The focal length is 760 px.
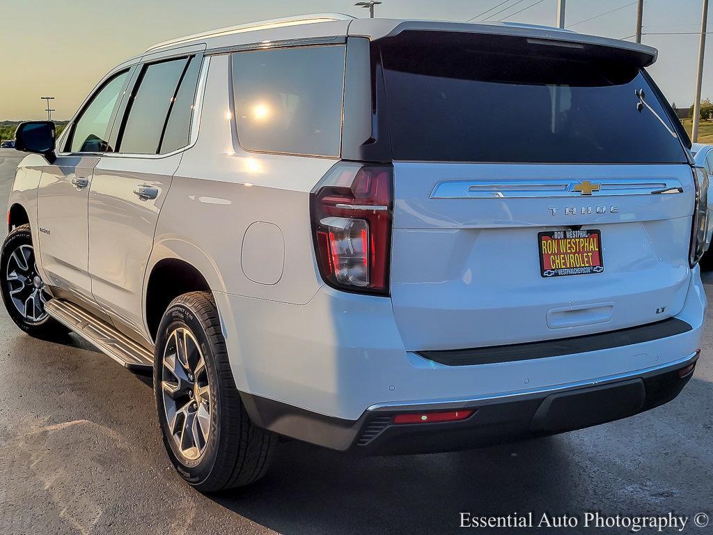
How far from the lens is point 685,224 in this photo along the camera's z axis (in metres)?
3.24

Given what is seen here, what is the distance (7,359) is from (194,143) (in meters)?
2.79

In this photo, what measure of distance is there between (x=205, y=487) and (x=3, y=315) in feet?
13.4

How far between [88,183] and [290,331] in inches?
86.9

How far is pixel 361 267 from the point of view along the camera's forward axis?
2.55 metres

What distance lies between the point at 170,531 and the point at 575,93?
2.40 metres

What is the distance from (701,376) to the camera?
503cm

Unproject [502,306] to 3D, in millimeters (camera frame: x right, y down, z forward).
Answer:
(513, 136, 2680)

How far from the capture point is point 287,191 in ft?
8.94

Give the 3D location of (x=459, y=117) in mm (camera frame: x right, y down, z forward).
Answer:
(373, -541, 2748)

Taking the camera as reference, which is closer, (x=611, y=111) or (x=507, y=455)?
(x=611, y=111)

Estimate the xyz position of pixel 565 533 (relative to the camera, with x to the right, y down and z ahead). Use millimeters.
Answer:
(840, 1071, 3072)

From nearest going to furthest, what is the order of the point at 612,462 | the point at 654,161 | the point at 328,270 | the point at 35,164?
the point at 328,270
the point at 654,161
the point at 612,462
the point at 35,164

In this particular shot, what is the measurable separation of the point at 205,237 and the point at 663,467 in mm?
2416

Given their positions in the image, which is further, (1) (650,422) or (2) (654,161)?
(1) (650,422)

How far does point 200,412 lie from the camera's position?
328 cm

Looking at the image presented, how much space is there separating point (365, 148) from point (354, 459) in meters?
1.76

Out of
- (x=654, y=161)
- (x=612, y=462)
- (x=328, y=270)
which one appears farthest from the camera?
(x=612, y=462)

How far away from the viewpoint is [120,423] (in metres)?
4.12

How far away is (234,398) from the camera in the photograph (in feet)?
9.89

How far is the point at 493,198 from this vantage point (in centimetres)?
264

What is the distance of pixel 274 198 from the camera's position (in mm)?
2773

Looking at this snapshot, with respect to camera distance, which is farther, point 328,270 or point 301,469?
point 301,469
